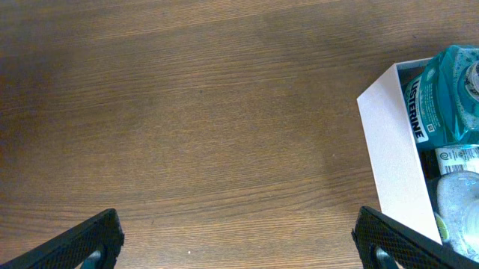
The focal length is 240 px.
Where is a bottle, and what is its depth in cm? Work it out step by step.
Position in the image: (441, 93)
Endpoints: (441, 52), (441, 146)
Span in the image = 146 - 52 = 94 px
Actual span ≈ 7.5 cm
Depth = focal length * actual span / span in the image = 240 * 7.5 / 94 = 19.1 cm
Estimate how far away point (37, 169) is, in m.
0.342
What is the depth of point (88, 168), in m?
0.334
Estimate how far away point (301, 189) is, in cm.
29.6
